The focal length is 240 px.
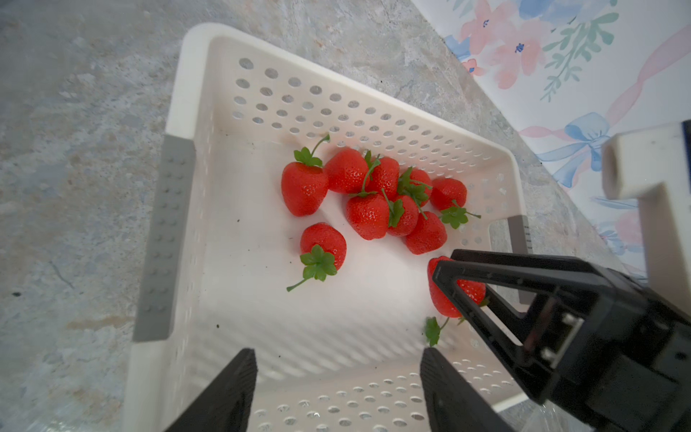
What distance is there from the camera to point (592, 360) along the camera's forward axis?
113 mm

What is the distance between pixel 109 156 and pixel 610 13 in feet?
1.941

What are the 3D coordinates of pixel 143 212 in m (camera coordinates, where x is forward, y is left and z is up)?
(0.164, 0.134, 0.005)

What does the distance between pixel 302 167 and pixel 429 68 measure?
0.955 feet

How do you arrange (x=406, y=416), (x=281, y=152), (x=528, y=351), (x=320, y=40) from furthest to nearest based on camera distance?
(x=320, y=40) → (x=281, y=152) → (x=406, y=416) → (x=528, y=351)

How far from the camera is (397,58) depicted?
1.068ft

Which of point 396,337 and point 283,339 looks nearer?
point 283,339

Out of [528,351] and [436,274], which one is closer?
[528,351]

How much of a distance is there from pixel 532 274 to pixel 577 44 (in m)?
0.437

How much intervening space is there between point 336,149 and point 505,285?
16.5cm

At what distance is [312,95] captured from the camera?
0.168m

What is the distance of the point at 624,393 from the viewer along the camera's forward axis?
10.6 cm

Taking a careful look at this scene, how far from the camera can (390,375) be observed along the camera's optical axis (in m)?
0.216

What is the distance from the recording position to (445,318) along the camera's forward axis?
27.1 cm

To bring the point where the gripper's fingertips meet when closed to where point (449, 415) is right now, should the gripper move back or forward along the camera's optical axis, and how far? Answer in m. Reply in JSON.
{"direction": "back", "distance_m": 0.023}

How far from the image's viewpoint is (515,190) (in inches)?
9.53

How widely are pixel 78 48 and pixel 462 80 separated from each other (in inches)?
17.86

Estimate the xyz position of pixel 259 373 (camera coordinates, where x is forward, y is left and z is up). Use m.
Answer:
(0.177, 0.059, -0.105)

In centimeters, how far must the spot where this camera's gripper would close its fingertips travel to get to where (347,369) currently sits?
13.3

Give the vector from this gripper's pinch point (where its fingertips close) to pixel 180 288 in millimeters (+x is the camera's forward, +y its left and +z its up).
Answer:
(9, 69, 23)

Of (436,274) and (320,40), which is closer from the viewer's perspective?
(436,274)

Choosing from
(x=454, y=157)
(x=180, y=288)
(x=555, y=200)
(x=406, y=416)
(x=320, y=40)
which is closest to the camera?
(x=180, y=288)

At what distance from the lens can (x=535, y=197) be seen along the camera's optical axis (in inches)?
17.08

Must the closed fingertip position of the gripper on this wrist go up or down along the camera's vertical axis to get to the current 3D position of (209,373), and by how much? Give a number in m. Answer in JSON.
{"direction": "down", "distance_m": 0.047}

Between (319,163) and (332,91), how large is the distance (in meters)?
0.049

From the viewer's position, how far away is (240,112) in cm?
18.1

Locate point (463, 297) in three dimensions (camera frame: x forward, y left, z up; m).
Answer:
(0.160, -0.082, -0.048)
